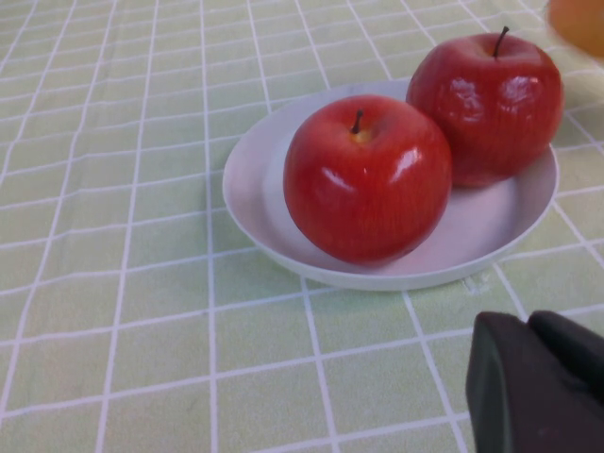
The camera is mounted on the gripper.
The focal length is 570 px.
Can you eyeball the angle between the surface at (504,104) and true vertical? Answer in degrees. 33
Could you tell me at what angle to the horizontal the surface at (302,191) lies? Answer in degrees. 70
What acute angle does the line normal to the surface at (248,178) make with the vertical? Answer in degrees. 41
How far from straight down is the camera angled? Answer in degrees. 49
